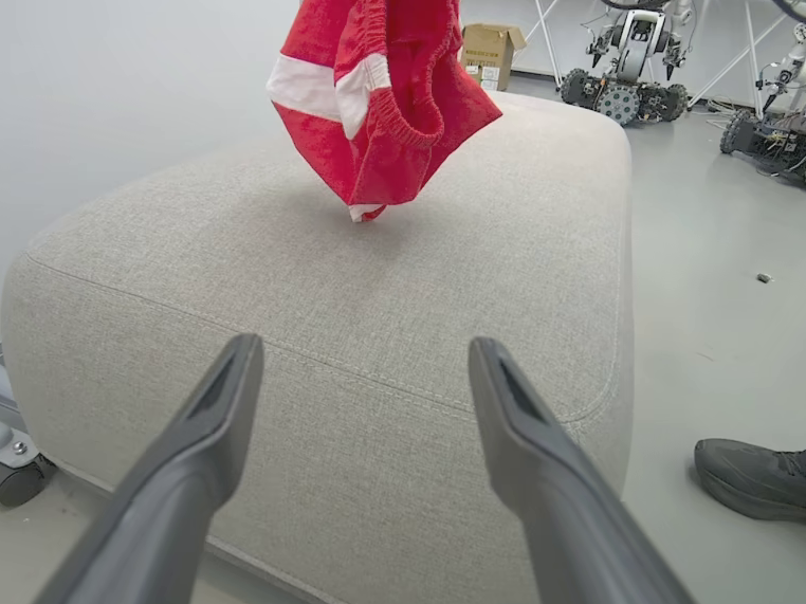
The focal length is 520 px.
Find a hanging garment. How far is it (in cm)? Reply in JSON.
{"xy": [382, 76], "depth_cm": 31.9}
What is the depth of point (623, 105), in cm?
218.2
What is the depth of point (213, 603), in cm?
52.3
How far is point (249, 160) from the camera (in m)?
0.580
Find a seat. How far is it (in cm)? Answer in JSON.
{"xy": [360, 310], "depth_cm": 37.0}
